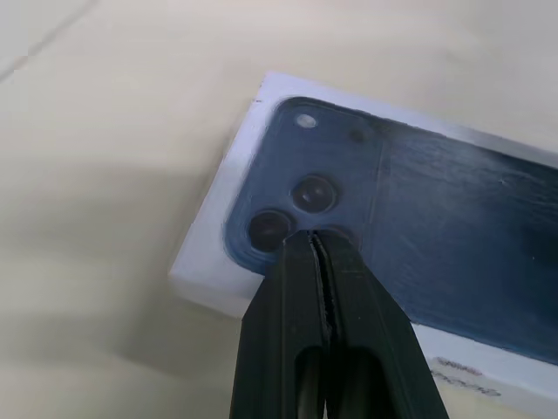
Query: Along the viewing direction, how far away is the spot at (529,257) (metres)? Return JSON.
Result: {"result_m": 0.109}
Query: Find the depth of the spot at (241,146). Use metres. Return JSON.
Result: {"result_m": 0.118}
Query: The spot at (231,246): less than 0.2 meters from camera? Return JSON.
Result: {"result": true}
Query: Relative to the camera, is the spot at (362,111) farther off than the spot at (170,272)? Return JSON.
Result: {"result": true}
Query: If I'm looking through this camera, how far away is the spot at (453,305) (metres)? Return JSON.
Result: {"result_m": 0.097}
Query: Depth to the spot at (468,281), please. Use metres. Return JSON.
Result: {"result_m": 0.101}
